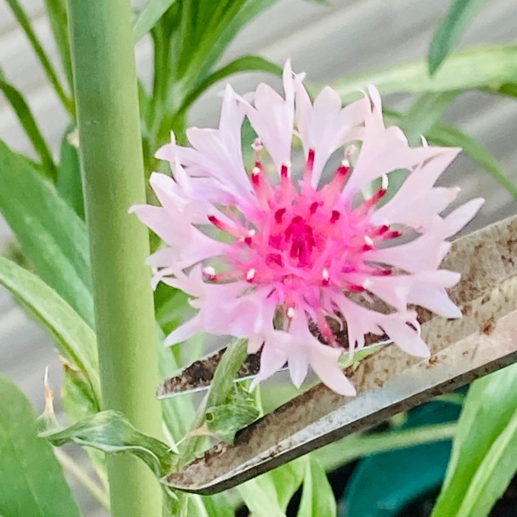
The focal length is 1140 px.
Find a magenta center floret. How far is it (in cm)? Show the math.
Location: (304, 241)
Opposite edges: (206, 269), (398, 233)
Span in pixels = sqrt((398 - 206)**2 + (269 - 233)**2) = 195 px
True span ~ 2.2 cm
Distance from the camera = focal length * true span / span in pixels = 1140 * 2.2 / 195 = 12.9 cm
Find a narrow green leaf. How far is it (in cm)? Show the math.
Location: (114, 439)
Opposite edges: (40, 433), (171, 455)
Span in pixels = sqrt((171 - 40)**2 + (455 - 433)**2) = 133 px
True span ~ 1.7 cm
Distance from the camera = focal length * true span / span in pixels = 1140 * 1.7 / 133 = 14.6 cm
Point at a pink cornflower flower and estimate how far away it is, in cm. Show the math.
Location: (305, 232)
Opposite edges: (137, 206), (457, 275)
Span in pixels = sqrt((457 - 137)**2 + (275 - 206)**2) = 327 px
True span ~ 3.8 cm
Distance from the camera = focal length * true span / span in pixels = 1140 * 3.8 / 327 = 13.2 cm
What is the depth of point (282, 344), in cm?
12.6
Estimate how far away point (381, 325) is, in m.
0.129
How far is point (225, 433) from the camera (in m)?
0.138
